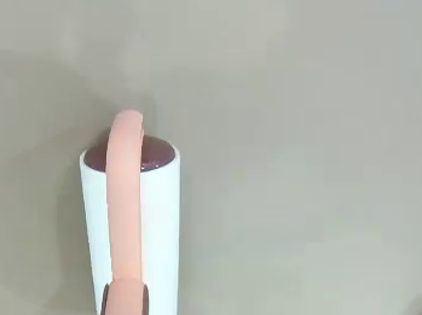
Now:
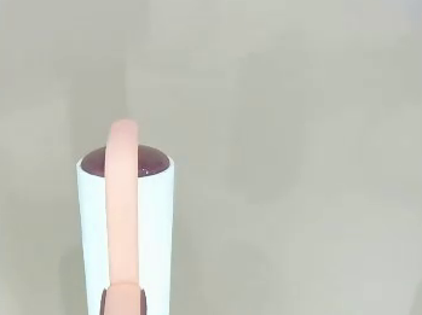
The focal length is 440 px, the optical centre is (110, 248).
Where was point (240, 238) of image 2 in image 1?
[253, 291]
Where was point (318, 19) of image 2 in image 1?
[389, 29]
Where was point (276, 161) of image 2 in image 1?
[311, 201]
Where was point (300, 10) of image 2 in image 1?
[374, 13]
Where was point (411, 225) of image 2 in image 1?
[413, 257]
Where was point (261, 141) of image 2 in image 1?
[302, 179]
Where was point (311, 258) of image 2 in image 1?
[318, 302]
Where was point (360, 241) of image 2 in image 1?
[366, 279]
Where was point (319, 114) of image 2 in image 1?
[366, 145]
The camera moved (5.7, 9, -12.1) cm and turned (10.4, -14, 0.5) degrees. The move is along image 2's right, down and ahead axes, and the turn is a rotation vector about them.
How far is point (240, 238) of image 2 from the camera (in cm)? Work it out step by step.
In image 1: (253, 291)
Lens distortion: too large to triangulate
Depth ≈ 38.1 cm
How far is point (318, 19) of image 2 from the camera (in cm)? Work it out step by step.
In image 1: (389, 29)
Lens distortion: too large to triangulate
Depth ≈ 32.0 cm
